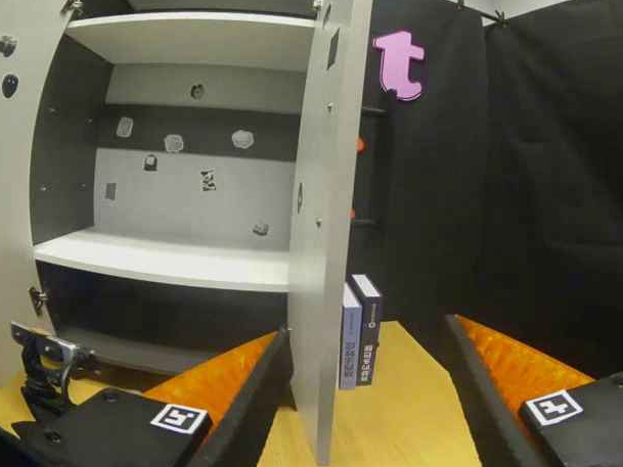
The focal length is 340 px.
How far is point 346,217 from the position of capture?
224mm

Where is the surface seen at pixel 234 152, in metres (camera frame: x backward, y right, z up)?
(-0.737, -0.186, 0.211)

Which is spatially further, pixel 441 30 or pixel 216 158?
pixel 441 30

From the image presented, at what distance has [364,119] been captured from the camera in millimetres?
956

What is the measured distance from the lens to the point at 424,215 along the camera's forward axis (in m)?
1.057

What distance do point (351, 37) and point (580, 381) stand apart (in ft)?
0.854

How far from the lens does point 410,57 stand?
0.946 metres

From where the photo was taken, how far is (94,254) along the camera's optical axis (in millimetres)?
486

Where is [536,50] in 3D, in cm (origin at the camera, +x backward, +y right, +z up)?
(-83.3, 85.0, 77.6)

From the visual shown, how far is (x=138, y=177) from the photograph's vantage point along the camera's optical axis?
70.4 cm

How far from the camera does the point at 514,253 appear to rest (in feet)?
3.342

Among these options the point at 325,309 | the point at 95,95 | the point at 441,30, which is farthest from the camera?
the point at 441,30

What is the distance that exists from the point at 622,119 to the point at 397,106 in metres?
0.781

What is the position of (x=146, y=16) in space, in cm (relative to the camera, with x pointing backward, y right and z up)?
(-38.0, -30.0, 39.0)

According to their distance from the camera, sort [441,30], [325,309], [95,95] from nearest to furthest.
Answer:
1. [325,309]
2. [95,95]
3. [441,30]

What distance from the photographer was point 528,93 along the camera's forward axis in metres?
0.908

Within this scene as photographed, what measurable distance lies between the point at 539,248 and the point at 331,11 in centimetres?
106.8

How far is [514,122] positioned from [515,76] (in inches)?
8.98

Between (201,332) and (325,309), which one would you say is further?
(201,332)

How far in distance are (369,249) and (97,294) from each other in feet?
2.699

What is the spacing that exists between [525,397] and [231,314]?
0.728 meters

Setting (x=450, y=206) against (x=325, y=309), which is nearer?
(x=325, y=309)

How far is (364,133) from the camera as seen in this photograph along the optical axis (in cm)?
96.5
